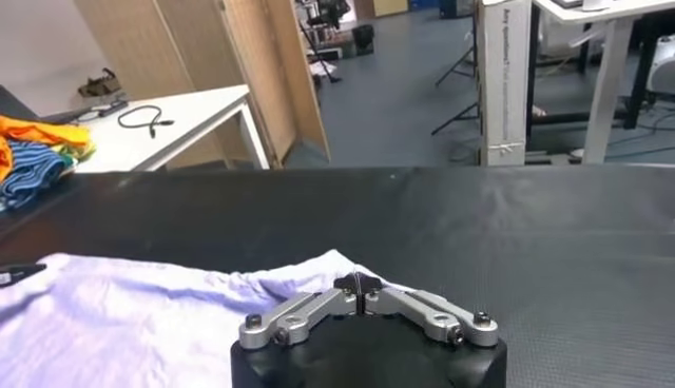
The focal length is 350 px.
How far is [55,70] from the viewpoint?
3142 millimetres

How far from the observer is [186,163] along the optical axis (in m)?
2.632

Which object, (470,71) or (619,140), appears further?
(470,71)

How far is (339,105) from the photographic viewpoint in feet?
10.679

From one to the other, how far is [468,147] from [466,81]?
1205 mm

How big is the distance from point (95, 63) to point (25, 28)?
0.565 metres

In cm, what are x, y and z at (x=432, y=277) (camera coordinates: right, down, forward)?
(8.8, 7.4, 32.4)

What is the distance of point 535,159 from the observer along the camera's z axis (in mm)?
1833

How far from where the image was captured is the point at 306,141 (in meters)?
2.546

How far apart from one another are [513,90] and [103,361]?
111.5 centimetres

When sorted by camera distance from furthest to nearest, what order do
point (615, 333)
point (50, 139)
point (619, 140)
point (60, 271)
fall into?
point (619, 140)
point (50, 139)
point (60, 271)
point (615, 333)

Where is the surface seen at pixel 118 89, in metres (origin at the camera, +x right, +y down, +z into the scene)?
(-1.972, -0.983, 3.068)

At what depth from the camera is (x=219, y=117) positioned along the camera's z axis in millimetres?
1093

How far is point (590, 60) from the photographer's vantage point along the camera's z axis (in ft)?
8.915

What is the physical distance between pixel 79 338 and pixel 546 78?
3.158 m

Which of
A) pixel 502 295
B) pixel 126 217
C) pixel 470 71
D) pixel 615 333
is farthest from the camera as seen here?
pixel 470 71

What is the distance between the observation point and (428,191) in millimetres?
437

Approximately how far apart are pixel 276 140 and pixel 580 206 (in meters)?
2.038

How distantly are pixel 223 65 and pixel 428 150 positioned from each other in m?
1.317

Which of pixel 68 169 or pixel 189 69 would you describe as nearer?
pixel 68 169

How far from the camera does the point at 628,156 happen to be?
1.670 metres

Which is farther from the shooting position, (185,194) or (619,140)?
(619,140)

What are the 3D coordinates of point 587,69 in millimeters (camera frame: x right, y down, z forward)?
(1905, -997, 2631)
